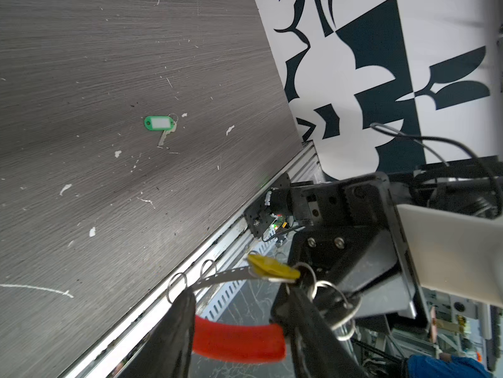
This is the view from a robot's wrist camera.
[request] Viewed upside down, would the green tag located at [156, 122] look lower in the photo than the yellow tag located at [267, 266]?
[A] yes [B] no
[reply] [A]
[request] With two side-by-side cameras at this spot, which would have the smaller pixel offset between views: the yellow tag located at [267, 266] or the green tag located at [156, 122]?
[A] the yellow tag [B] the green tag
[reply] [B]
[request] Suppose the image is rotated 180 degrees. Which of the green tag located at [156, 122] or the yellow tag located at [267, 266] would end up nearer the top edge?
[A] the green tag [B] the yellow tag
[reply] [B]
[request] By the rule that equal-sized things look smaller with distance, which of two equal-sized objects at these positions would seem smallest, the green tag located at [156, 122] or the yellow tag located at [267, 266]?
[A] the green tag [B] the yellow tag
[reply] [A]
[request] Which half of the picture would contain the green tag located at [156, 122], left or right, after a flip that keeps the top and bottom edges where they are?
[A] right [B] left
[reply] [A]
